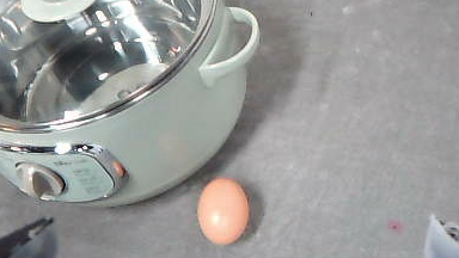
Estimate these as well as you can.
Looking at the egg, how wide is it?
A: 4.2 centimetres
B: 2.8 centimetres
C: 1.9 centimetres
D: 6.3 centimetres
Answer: A
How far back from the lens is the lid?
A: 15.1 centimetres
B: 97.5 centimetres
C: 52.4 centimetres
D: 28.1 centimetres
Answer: C
